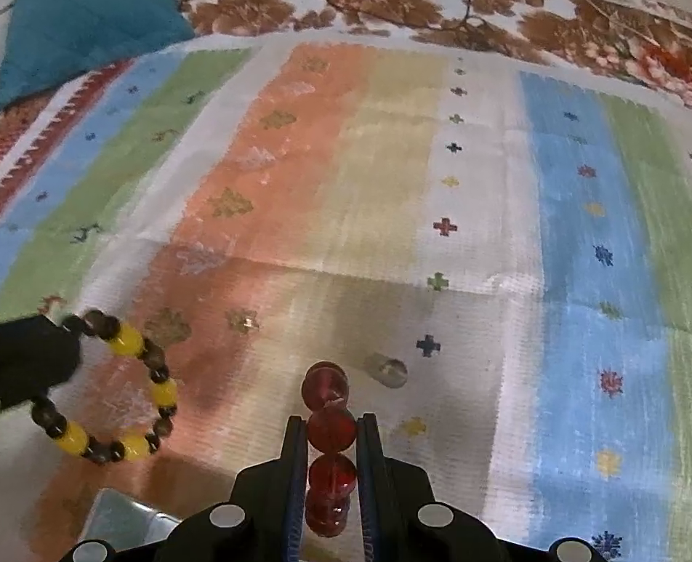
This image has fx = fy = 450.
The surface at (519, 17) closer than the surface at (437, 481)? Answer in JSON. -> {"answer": false}
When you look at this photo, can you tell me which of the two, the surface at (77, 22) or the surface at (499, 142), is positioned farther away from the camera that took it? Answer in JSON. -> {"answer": "surface at (77, 22)"}
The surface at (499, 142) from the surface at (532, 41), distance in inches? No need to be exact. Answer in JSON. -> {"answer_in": 13}
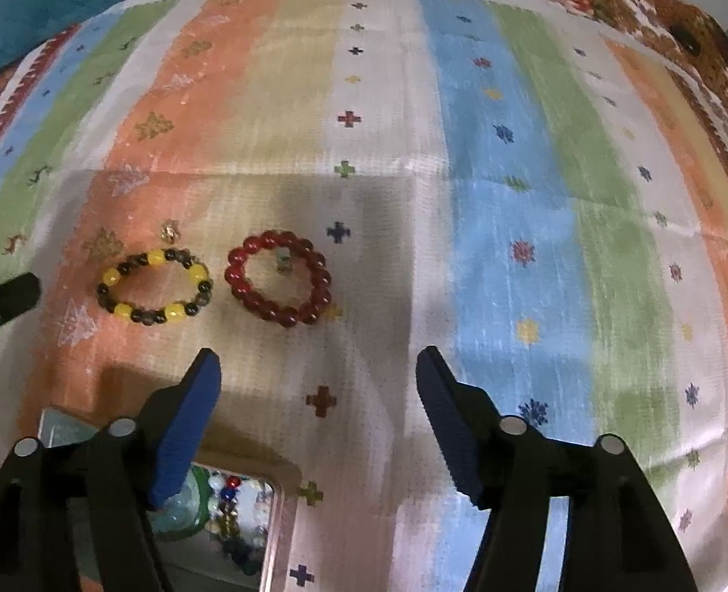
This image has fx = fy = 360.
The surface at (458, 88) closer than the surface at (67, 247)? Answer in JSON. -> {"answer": false}
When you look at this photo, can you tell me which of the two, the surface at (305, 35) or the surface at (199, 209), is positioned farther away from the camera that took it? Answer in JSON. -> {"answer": "surface at (305, 35)"}
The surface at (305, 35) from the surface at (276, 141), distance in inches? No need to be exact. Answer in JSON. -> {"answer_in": 7}
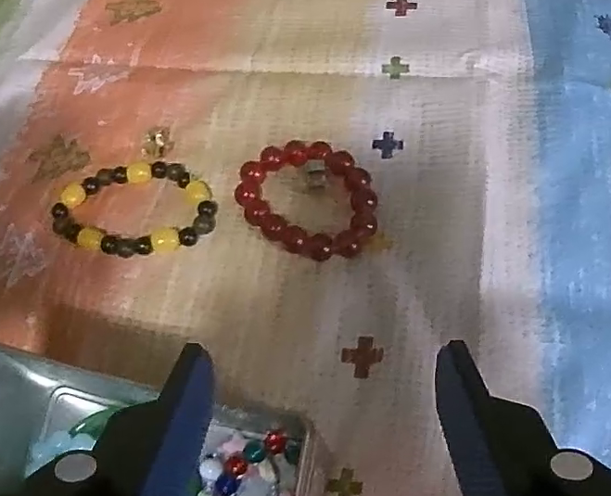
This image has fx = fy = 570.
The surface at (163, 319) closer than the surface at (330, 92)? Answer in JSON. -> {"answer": true}
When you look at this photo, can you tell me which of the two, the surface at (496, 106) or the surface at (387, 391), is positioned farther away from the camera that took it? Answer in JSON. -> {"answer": "surface at (496, 106)"}
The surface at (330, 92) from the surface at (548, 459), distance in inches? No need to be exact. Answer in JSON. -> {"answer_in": 11}
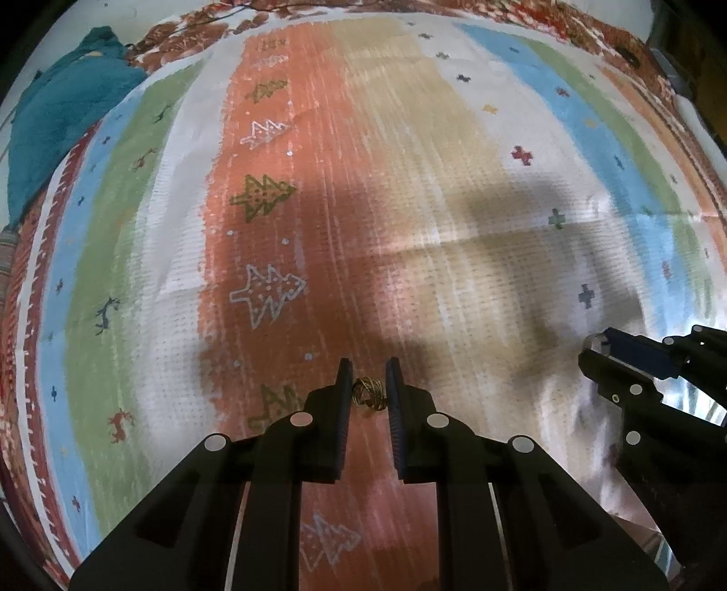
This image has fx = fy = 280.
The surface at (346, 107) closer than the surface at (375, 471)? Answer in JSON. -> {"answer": false}
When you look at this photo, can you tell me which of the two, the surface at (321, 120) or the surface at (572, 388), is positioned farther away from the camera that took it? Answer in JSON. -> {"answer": "surface at (321, 120)"}
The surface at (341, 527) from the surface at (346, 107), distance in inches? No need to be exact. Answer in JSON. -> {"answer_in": 11}
